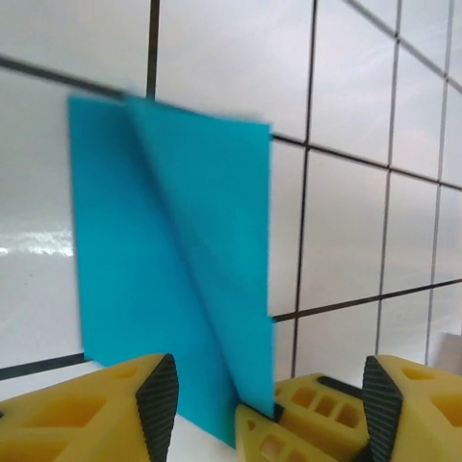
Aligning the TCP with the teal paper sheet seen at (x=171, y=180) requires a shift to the left.
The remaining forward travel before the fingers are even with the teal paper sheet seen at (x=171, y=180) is 8 centimetres.
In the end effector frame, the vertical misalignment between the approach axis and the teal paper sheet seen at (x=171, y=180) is 2 centimetres up.
